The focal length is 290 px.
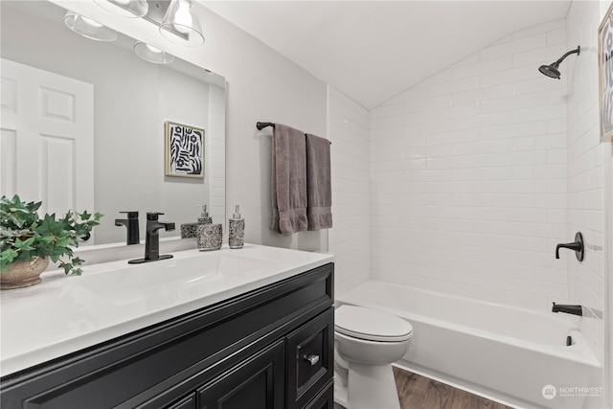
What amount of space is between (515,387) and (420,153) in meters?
1.77

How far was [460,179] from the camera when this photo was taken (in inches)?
95.5

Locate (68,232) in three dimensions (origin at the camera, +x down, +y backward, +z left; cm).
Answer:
(8, -81, 66)

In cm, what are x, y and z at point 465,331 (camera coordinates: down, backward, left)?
(78, -181, -98)

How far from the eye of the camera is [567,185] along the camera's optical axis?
201cm

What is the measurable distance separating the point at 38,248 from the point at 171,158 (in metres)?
0.63

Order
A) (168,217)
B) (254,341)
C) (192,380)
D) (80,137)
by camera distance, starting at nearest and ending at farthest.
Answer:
(192,380) < (254,341) < (80,137) < (168,217)

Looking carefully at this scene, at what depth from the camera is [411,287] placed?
2.63m

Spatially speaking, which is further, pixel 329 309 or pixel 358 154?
pixel 358 154

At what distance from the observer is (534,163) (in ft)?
6.99

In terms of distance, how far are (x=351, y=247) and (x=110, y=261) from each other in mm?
1869

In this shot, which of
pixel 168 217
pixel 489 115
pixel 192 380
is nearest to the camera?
pixel 192 380

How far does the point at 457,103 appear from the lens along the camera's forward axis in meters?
2.44

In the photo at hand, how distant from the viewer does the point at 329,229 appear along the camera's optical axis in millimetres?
2275

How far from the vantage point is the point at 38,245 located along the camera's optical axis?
743 millimetres

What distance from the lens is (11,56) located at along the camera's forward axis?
2.81 ft

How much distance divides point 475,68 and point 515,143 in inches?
27.1

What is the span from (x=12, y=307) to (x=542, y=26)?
3142 millimetres

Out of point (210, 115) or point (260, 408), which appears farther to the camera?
point (210, 115)

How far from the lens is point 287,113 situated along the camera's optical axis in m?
1.90

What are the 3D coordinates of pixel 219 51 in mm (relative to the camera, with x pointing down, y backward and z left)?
(-761, -1460, 430)

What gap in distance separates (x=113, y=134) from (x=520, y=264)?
2667 millimetres
